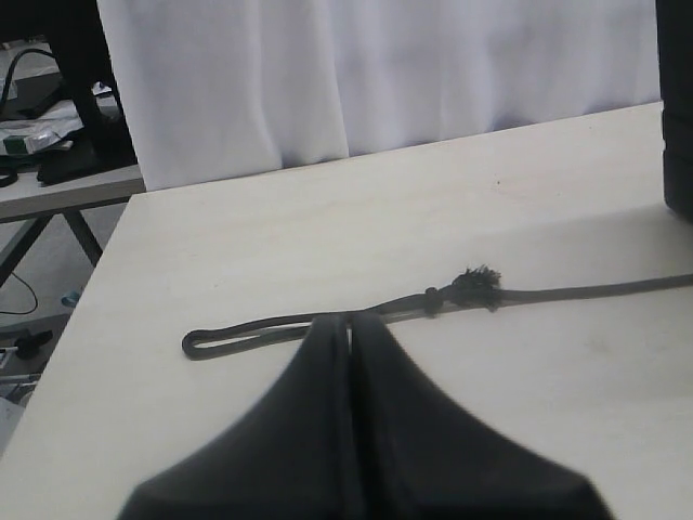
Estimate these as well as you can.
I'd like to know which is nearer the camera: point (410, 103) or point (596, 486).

Point (596, 486)

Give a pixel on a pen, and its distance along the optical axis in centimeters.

No pen in this image

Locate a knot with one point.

(471, 286)

